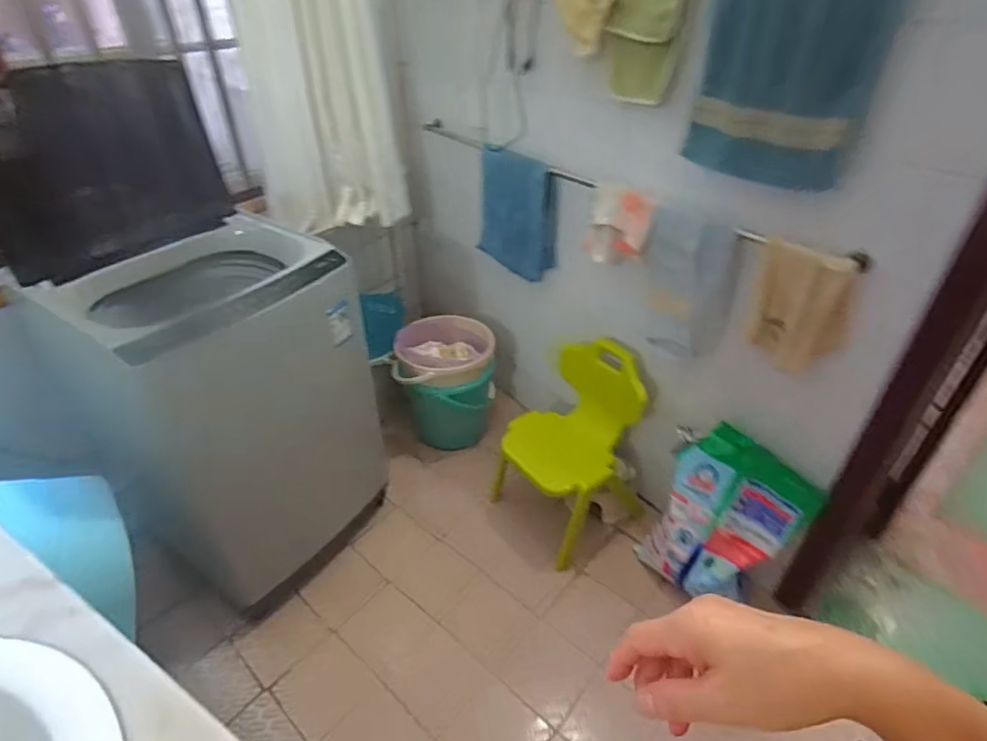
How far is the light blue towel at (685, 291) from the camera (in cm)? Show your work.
Edges: (684, 211), (684, 358)
True size: about 36.8 cm
Size in pixels = 358 - 211 = 147 px
Focal length: about 540 px
Distance from the camera = focal length * true size / size in pixels = 540 * 36.8 / 147 = 135.2 cm
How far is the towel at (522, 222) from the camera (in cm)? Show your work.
Edges: (521, 154), (516, 274)
True size: about 38.4 cm
Size in pixels = sqrt((521 - 516)^2 + (274 - 154)^2) = 120 px
Distance from the camera = focal length * true size / size in pixels = 540 * 38.4 / 120 = 172.8 cm
